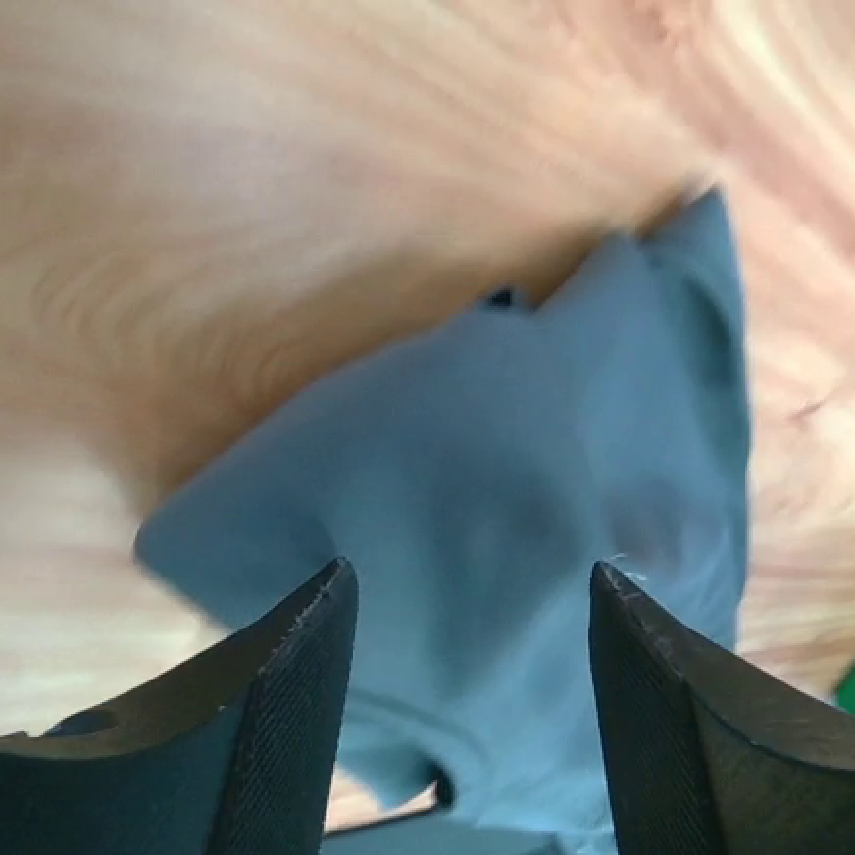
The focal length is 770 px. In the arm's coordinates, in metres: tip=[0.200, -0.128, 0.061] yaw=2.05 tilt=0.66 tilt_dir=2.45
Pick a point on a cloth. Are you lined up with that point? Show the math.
Cloth: pixel (516, 446)
Where the gripper would land if lowered vertically: (380, 493)
Offset right in the picture ≈ 0.036 m
Offset up in the picture ≈ 0.002 m
Picture right, in the arm's axes = (cos(yaw), sin(yaw)) = (cos(2.05), sin(2.05)) = (-0.461, 0.887)
Picture up, in the arm's axes = (-sin(yaw), cos(yaw)) = (-0.887, -0.461)
Move = offset right * picture right + offset up * picture up = 0.036 * (-0.461, 0.887) + 0.002 * (-0.887, -0.461) = (-0.018, 0.031) m
Target = tip + move = (0.200, -0.128) + (-0.018, 0.031) = (0.182, -0.097) m
Length of the move = sqrt((-0.018)^2 + 0.031^2) = 0.036 m
Lined up (within 0.02 m)? 0.036 >= 0.02, so no
